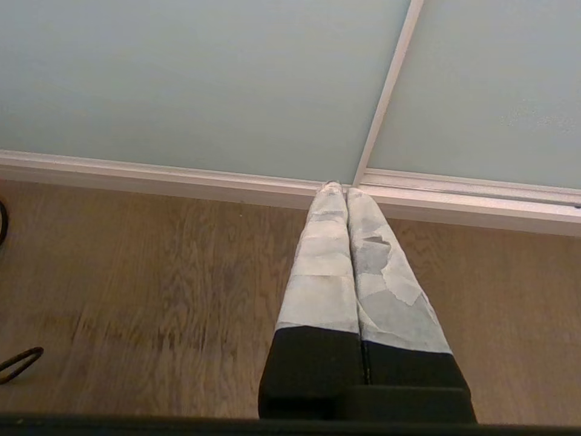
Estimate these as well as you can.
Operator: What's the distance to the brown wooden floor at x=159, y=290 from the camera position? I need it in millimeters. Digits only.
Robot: 724
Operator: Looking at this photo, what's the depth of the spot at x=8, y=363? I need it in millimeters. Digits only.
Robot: 661
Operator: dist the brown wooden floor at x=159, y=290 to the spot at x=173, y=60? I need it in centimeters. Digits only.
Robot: 41.0
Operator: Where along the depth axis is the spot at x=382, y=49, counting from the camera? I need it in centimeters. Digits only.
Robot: 46.5
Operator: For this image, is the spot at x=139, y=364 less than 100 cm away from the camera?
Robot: Yep
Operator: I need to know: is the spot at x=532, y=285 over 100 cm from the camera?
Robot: Nope
